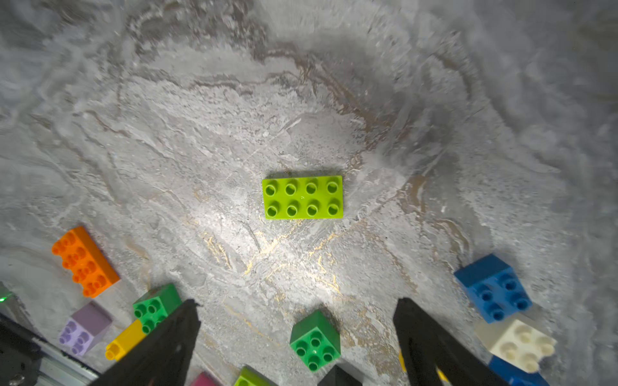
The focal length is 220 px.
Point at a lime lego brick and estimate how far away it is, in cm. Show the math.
Pixel: (307, 197)
Opposite edges: (264, 199), (342, 196)
Span in the image = sqrt((342 - 264)^2 + (199 - 196)^2) = 78 px
Physical span ≈ 6.2 cm
Depth = focal length * physical span / span in the image = 220 * 6.2 / 78 = 17.5 cm
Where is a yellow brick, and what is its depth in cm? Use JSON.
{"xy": [132, 335], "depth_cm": 20.4}
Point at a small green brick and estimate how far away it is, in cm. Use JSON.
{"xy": [314, 339], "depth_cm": 18.2}
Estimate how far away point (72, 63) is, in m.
0.187
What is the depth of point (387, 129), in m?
0.163
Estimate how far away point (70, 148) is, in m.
0.202
